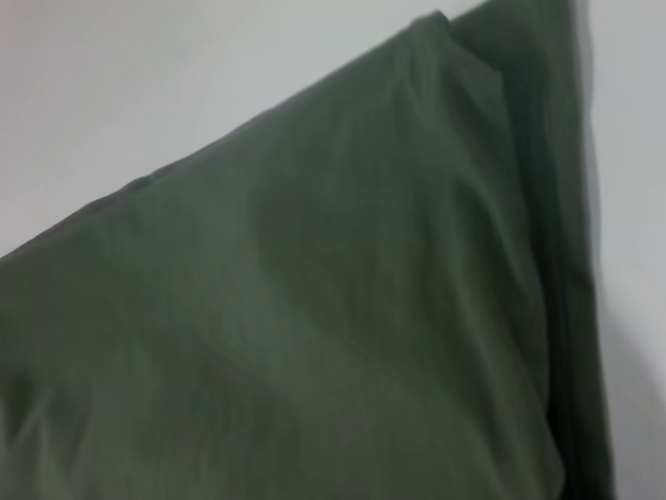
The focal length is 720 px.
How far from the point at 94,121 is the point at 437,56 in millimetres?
317

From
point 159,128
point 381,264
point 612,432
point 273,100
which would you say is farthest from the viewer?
point 159,128

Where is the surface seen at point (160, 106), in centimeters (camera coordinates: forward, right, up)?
(46.8, -11.1, 9.2)

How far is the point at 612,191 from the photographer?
9.49 inches

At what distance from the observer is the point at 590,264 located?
24.0 cm

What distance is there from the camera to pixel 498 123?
27.7 cm

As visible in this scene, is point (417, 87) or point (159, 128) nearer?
point (417, 87)

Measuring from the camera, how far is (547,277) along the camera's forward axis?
249 mm

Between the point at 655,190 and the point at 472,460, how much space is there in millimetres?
106

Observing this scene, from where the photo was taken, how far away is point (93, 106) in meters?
0.54

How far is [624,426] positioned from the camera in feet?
0.72

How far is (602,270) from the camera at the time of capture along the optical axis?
0.24 metres

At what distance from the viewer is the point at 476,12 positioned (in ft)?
0.98

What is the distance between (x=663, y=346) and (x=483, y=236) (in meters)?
0.07

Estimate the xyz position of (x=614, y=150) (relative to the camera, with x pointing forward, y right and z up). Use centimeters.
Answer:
(24.4, 9.5, 3.3)

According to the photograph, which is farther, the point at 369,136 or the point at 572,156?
the point at 369,136

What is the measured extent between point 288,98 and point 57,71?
32.3 centimetres

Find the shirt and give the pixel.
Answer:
(313, 316)
